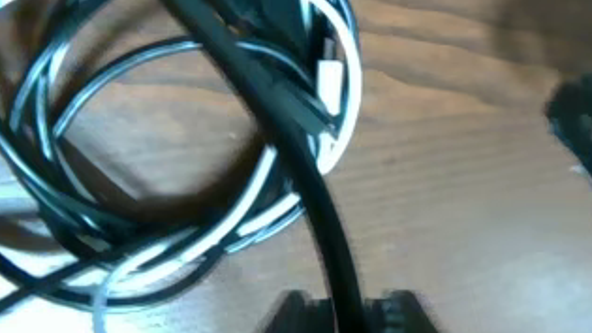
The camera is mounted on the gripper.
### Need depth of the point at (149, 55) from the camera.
The z-distance from the camera to the point at (149, 55) is 17.9 cm.

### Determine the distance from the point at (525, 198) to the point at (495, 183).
A straight line from the point at (525, 198) to the point at (495, 183) would be 2.5 cm long.

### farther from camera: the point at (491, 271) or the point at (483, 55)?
Checking the point at (491, 271) against the point at (483, 55), the farther from the camera turns out to be the point at (491, 271).

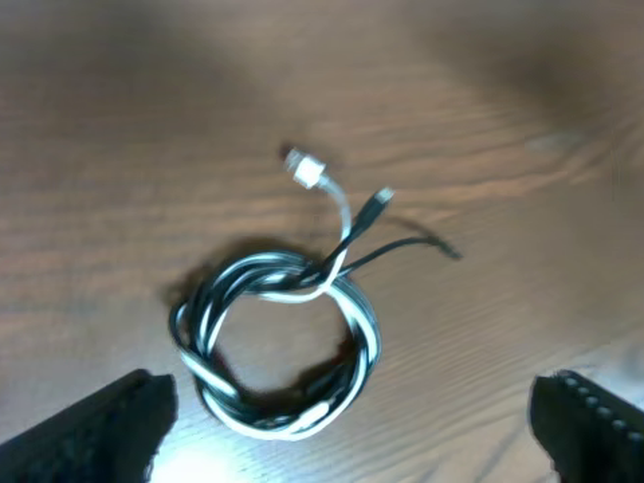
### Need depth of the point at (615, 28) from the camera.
The z-distance from the camera to the point at (615, 28) is 47.4 cm.

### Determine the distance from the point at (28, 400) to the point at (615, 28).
A straight line from the point at (28, 400) to the point at (615, 28) would be 63.6 cm long.

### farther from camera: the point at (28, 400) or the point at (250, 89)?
Checking the point at (28, 400) against the point at (250, 89), the farther from the camera turns out to be the point at (250, 89).

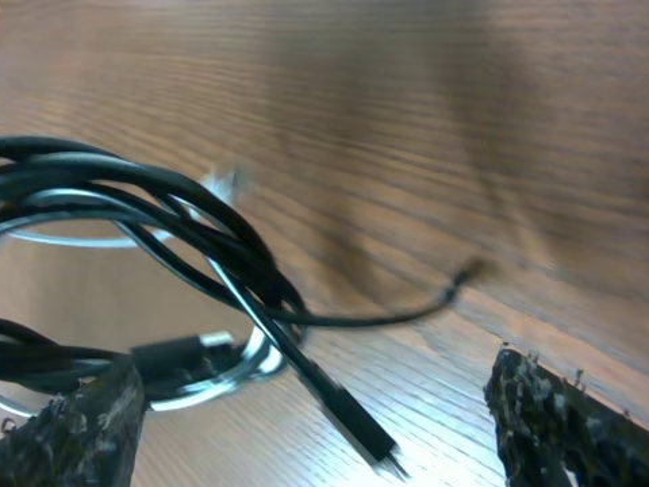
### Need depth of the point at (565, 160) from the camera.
The z-distance from the camera to the point at (565, 160) is 19.1 cm.

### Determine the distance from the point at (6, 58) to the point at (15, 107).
A straight line from the point at (6, 58) to the point at (15, 107) would be 11.9 cm long.

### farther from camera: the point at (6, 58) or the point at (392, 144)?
Checking the point at (6, 58) against the point at (392, 144), the farther from the camera turns out to be the point at (6, 58).

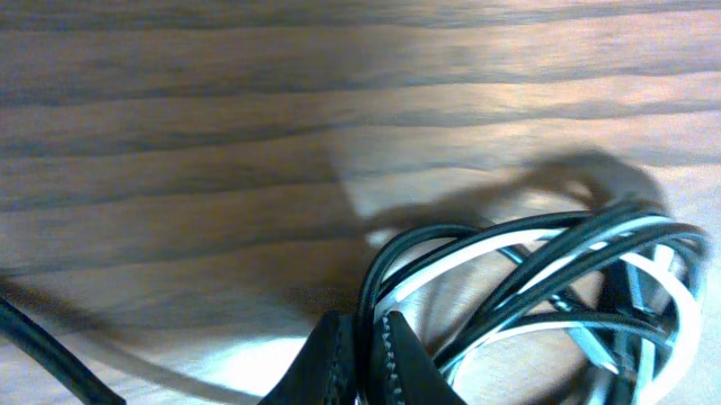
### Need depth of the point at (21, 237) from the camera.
The z-distance from the camera to the point at (21, 237) is 7.2 cm.

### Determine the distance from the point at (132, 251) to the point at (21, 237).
A straight line from the point at (132, 251) to the point at (21, 237) would be 1.9 cm long.

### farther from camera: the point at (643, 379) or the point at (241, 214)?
Checking the point at (643, 379) against the point at (241, 214), the farther from the camera turns out to be the point at (643, 379).

